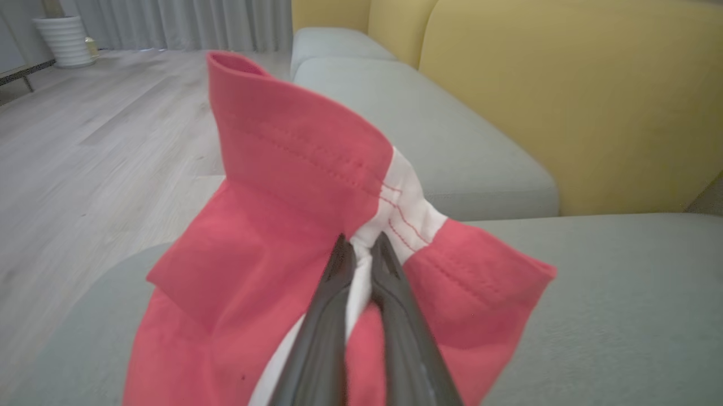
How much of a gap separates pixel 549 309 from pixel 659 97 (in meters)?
0.47

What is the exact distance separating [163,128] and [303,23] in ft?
5.24

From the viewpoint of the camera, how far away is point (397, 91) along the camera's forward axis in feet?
2.80

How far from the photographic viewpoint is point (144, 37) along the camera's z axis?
2.77 metres

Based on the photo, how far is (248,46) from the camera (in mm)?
3044

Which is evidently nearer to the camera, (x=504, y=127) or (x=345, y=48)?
(x=504, y=127)

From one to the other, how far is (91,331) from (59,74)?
3.01m

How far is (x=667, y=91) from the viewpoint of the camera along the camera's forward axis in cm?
43.4

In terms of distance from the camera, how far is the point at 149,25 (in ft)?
8.92

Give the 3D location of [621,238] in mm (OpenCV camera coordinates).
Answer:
(375, 34, 385)

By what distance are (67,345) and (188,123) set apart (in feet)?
4.96

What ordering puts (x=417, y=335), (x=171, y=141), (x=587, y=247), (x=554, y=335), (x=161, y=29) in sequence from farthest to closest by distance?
(x=161, y=29)
(x=171, y=141)
(x=587, y=247)
(x=554, y=335)
(x=417, y=335)

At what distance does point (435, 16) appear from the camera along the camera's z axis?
46.50 inches

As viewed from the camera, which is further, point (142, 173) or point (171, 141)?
point (171, 141)

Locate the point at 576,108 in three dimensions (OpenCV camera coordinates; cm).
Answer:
(46.6, -23.2, 58.2)

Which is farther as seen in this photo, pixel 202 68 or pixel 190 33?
pixel 190 33

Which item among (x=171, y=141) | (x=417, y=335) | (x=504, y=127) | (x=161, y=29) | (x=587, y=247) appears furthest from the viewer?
(x=161, y=29)

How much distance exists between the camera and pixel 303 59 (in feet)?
4.43

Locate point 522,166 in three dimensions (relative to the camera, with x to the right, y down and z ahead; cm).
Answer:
(34.6, -10.5, 58.8)

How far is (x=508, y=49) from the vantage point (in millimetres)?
774

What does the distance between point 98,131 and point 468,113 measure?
169.8cm

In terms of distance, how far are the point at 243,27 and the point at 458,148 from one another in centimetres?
335.5

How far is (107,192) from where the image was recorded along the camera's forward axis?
958 mm
